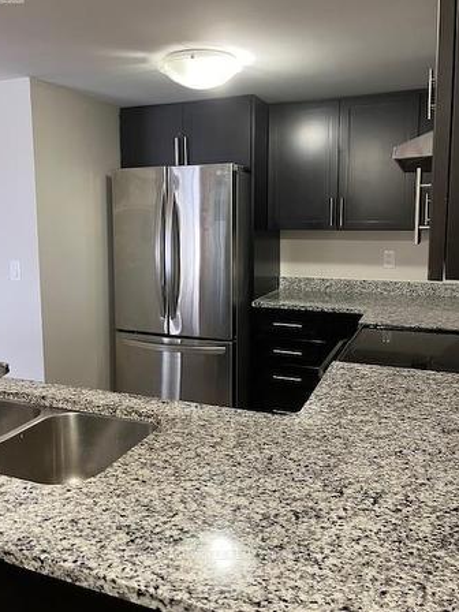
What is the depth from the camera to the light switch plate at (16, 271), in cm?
301.6
